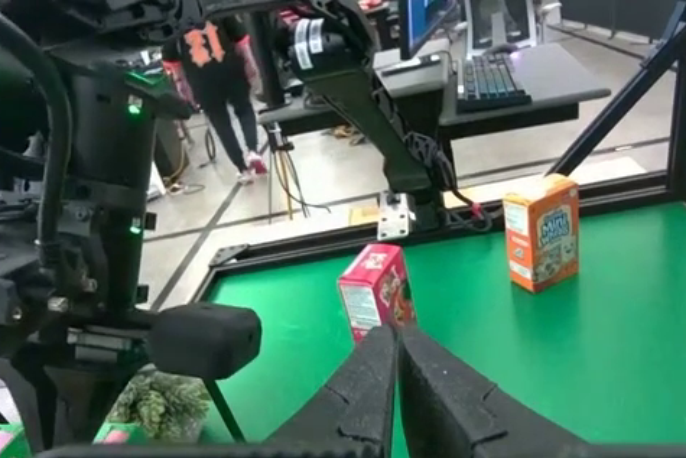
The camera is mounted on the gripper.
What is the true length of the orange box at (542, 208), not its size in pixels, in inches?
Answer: about 5.1 inches
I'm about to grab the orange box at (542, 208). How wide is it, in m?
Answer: about 0.082 meters
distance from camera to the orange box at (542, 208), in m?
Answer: about 0.519 meters
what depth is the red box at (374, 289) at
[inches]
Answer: about 18.0 inches
